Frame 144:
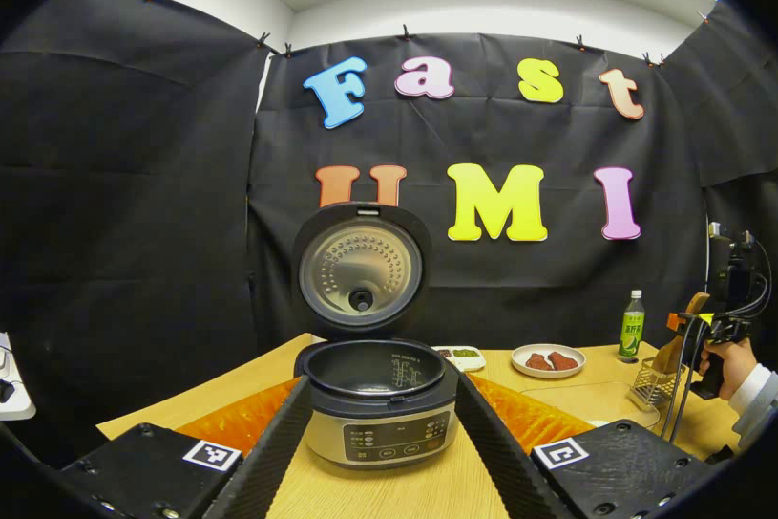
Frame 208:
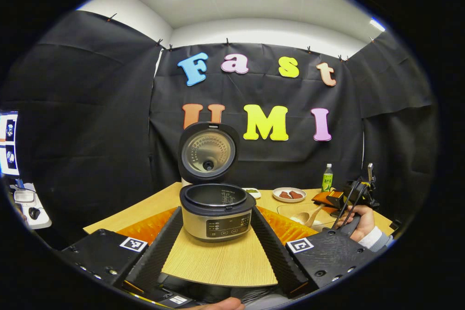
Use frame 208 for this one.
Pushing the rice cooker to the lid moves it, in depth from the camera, farther
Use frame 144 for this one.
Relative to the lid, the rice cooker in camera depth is closer.
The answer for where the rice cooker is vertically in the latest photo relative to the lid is down.
